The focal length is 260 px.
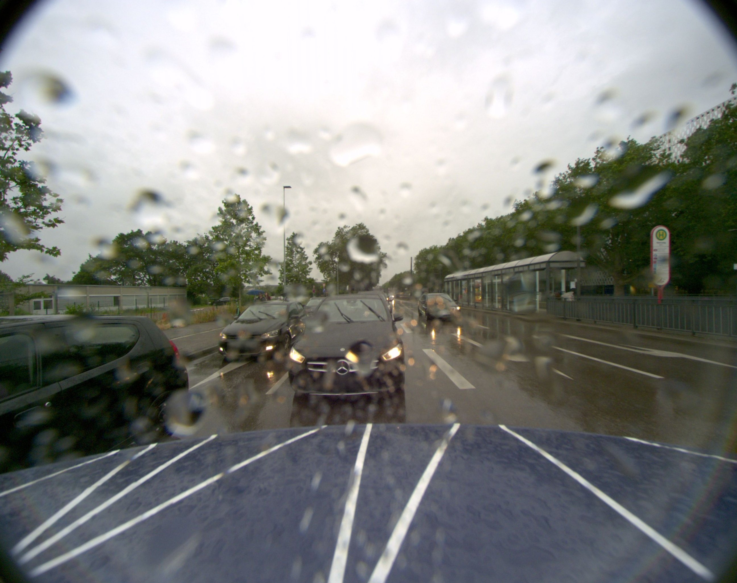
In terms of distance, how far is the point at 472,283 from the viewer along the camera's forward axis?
21074mm

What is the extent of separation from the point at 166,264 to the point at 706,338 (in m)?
73.1

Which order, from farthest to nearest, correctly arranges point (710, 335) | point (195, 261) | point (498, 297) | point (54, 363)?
point (195, 261) → point (498, 297) → point (710, 335) → point (54, 363)

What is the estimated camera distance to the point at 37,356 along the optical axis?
192 centimetres

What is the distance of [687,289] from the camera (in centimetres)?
3803

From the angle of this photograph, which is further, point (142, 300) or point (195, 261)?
point (195, 261)

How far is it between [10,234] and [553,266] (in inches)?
757

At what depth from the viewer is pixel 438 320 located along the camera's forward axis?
1392 cm

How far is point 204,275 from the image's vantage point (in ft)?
175

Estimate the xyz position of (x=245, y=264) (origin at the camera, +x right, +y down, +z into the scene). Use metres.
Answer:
(-8.65, -2.11, 18.05)

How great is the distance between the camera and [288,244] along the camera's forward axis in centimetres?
3108

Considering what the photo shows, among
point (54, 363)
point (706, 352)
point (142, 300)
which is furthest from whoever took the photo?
point (142, 300)

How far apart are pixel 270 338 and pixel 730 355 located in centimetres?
1022

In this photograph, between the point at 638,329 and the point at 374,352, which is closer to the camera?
the point at 374,352

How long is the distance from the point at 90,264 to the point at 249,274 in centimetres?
6552

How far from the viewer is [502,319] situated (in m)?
14.1

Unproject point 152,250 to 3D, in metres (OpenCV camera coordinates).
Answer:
(-46.31, -9.36, 55.23)

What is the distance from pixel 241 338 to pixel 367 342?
3.57 m

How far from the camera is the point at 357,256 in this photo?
182 feet

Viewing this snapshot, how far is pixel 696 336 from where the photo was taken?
6621 mm

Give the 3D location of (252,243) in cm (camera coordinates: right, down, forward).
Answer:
(-895, -384, 1969)

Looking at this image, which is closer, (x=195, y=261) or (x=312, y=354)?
(x=312, y=354)

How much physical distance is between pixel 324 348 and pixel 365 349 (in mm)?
599
